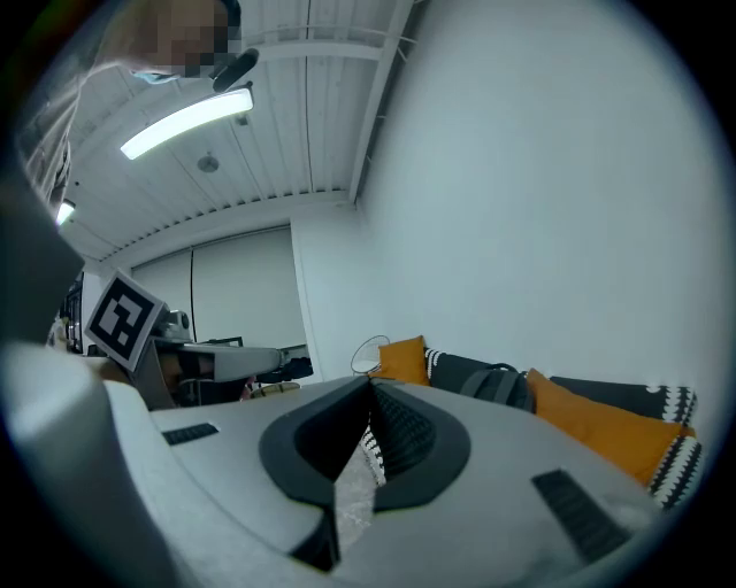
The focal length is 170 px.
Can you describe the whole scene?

A wide fisheye view shows a room with pale walls, a ribbed ceiling and a long bright light, with a gripper's jaws in the foreground. Orange and black-and-white patterned cushions are lined up along the wall on the right. On the left there is a black-and-white square marker, and part of a person with a blurred face is at the top.

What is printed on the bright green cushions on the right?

The plain cushions on the right are orange, not green, and have no visible print.

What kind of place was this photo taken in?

An indoor room with white walls

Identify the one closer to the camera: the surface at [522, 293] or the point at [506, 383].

the point at [506, 383]

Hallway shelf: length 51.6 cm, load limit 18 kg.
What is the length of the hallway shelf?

The hallway shelf is 51.6 cm long.

